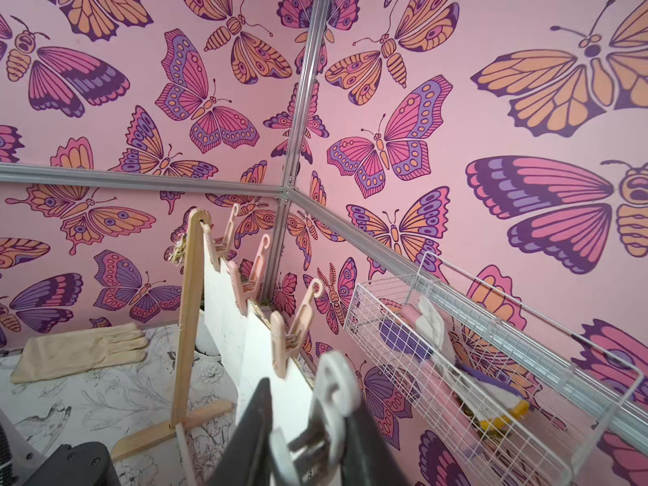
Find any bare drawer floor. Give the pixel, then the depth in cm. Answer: No bare drawer floor in view
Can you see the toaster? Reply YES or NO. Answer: NO
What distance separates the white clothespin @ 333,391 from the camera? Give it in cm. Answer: 8.5
